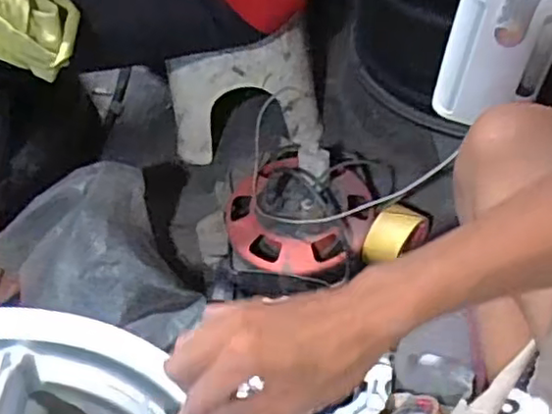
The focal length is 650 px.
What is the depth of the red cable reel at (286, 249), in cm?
91.5
